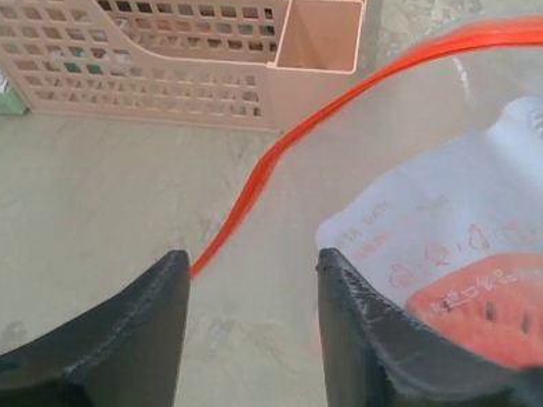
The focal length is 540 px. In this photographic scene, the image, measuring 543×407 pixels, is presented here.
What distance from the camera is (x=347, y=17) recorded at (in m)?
0.45

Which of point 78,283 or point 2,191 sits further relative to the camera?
point 2,191

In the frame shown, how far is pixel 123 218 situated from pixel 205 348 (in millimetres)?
137

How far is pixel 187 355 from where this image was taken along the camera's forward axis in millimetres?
406

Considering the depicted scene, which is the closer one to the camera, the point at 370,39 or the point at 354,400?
the point at 354,400

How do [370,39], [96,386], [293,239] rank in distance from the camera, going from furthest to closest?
1. [370,39]
2. [293,239]
3. [96,386]

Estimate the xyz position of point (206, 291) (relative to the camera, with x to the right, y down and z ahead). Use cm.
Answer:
(-5.1, 6.9, 42.7)

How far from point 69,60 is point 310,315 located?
0.964ft

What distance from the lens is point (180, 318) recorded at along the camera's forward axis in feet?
0.42

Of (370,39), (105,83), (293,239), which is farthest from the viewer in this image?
(370,39)

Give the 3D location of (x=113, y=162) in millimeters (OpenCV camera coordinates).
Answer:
(-145, -39, 497)

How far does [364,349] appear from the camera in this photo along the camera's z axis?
0.271ft

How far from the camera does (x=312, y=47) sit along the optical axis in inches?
19.40

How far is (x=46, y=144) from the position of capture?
0.52 metres

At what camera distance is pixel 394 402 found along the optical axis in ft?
0.17

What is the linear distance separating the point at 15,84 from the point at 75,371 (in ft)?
1.63

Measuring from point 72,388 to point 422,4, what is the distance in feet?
1.89

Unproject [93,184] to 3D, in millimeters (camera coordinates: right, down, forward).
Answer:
(-161, -18, 488)

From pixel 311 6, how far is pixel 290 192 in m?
0.16

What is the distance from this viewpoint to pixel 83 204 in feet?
1.57

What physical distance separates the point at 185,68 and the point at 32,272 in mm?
212

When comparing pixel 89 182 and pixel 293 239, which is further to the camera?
pixel 89 182

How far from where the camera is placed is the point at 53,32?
1.440ft
